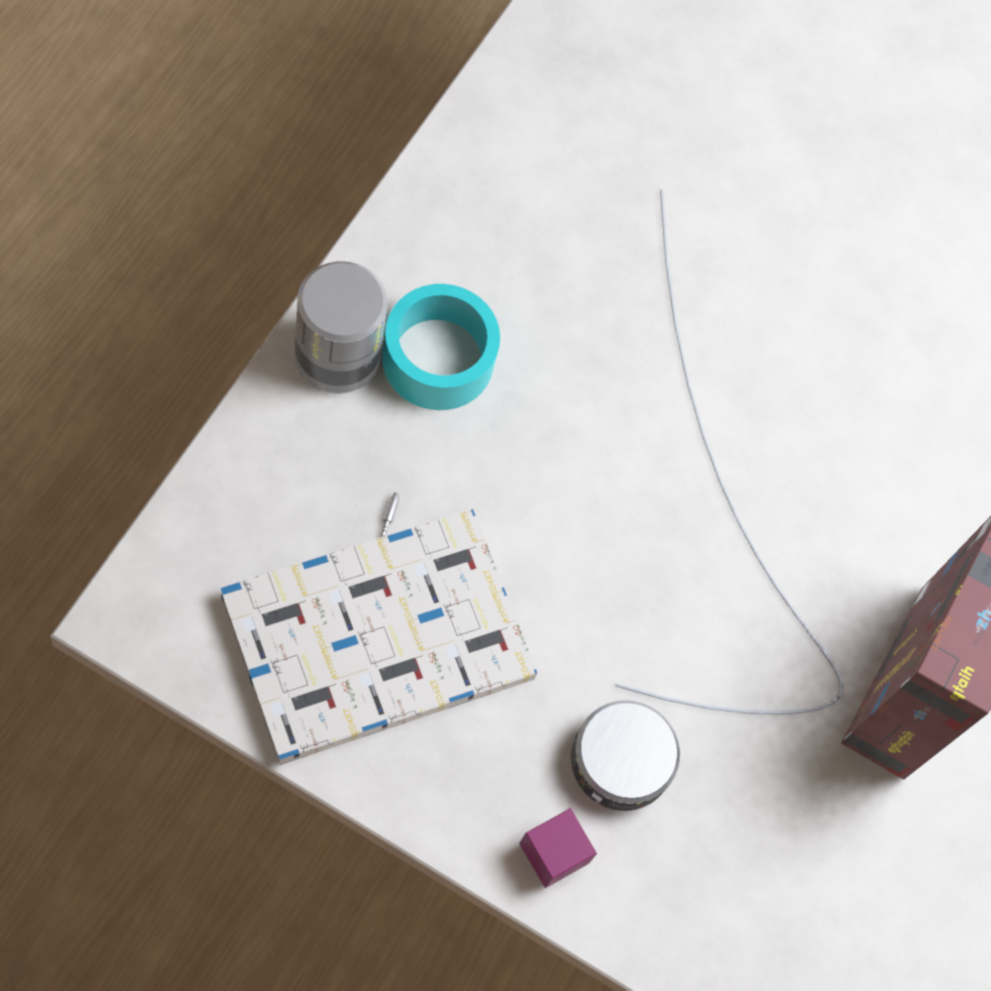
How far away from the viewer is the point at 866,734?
1.634 m

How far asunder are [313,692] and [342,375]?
10.71 inches

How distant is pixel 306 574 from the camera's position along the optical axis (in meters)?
1.658

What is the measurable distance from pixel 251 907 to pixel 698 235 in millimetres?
953

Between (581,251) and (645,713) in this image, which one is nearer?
(645,713)

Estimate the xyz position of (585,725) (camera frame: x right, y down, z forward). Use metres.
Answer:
(0.072, 0.185, 1.623)

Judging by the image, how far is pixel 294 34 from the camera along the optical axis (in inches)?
107.30

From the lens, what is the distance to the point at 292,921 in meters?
2.290

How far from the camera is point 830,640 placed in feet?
5.614

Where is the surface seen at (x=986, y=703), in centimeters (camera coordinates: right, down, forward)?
(36.1, 15.3, 148.6)

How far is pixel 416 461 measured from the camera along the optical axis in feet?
5.667

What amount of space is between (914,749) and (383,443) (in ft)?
1.672

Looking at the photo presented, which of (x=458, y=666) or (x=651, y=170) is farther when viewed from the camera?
(x=651, y=170)

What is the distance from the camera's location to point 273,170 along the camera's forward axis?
8.675 feet

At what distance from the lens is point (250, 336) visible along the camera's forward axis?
100.50 inches

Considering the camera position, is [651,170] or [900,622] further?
[651,170]

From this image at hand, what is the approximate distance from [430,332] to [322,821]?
2.555 ft
